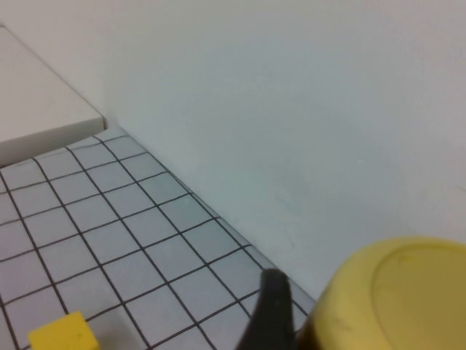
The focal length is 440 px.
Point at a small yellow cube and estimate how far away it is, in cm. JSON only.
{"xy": [68, 332], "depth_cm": 30.9}
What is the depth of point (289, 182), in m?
0.338
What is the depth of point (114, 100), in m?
0.555
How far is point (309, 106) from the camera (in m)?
0.294
